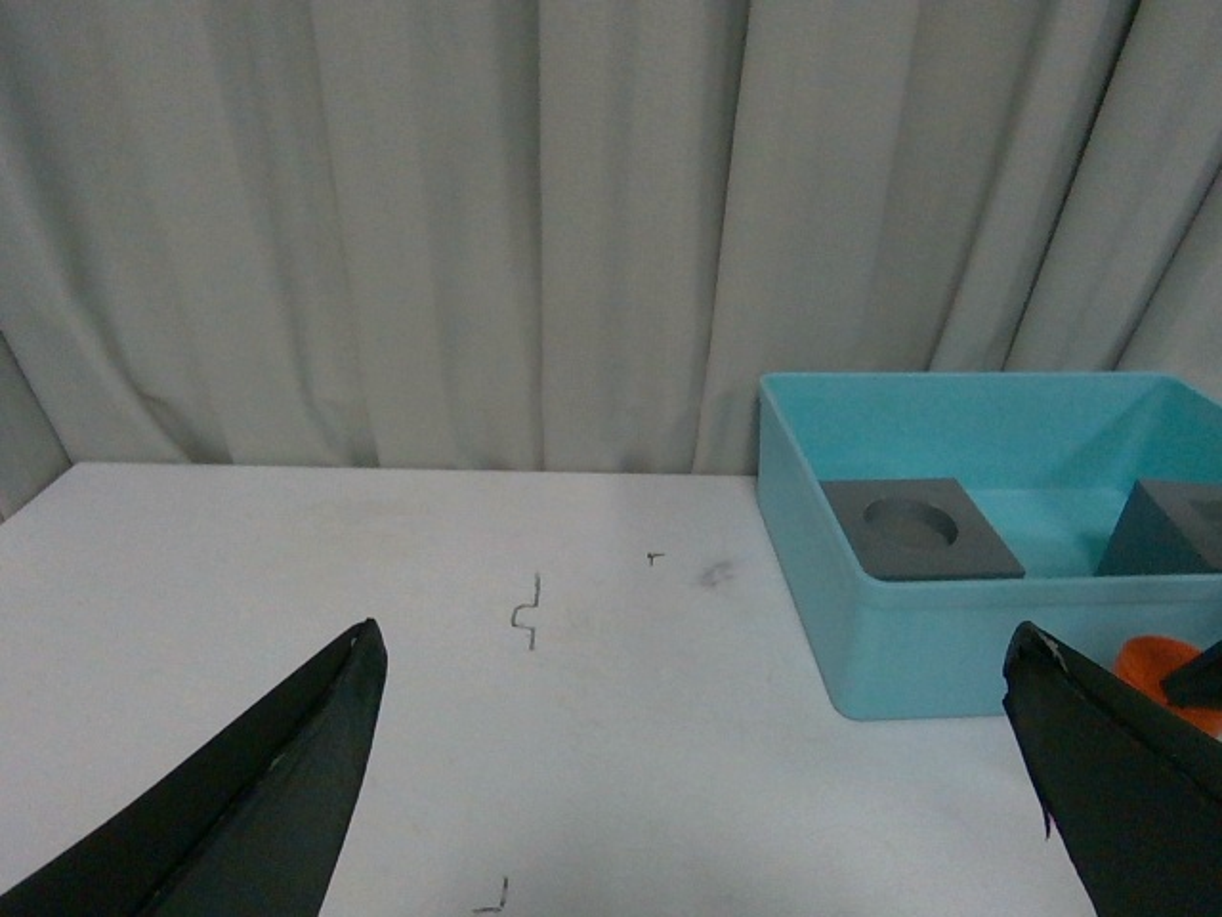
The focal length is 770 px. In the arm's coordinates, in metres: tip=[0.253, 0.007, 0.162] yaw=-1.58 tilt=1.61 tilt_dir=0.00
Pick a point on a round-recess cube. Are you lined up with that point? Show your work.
Round-recess cube: at (921, 528)
Spot straight below the gripper: below the picture
Offset right in the picture ≈ 0.174 m
Offset up in the picture ≈ 0.291 m
Picture right, in the arm's axes = (cos(yaw), sin(yaw)) = (cos(-1.58), sin(-1.58)) = (-0.009, -1.000)
Picture up, in the arm's axes = (-sin(yaw), cos(yaw)) = (1.000, -0.009)
Move = offset right × picture right + offset up × picture up = 0.174 × (-0.009, -1.000) + 0.291 × (1.000, -0.009) = (0.289, -0.177) m
New position = tip + move = (0.253, 0.007) + (0.289, -0.177) = (0.542, -0.170) m
Distance to move = √(0.289² + (-0.177)²) = 0.339 m
Lined up (within 0.02 m)? 0.339 ≥ 0.02, so no
